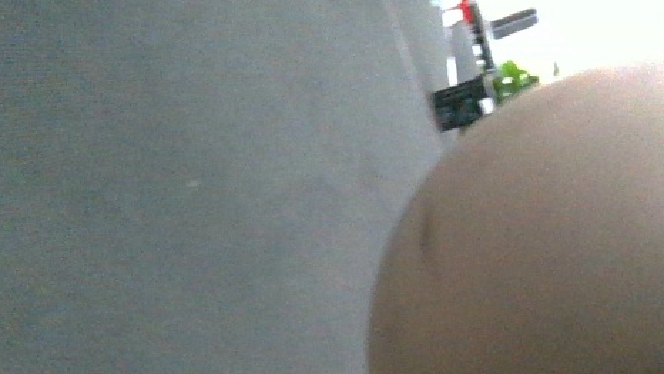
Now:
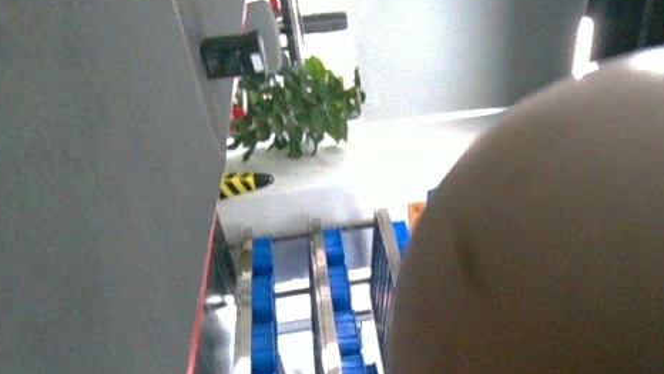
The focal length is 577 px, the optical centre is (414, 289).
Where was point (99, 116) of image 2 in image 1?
[394, 225]
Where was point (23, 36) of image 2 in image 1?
[342, 183]
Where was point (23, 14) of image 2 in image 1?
[338, 162]
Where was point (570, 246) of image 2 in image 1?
moved
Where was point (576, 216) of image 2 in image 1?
moved
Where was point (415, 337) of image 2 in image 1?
on the gripper
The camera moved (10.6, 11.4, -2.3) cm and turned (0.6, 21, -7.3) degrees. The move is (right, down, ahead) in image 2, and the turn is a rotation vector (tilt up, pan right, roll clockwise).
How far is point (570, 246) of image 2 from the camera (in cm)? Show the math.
In image 1: it moved, so can't triangulate
Estimated depth ≈ 6.1 cm
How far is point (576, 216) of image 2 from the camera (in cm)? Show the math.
In image 1: it moved, so can't triangulate
Estimated depth ≈ 6.1 cm
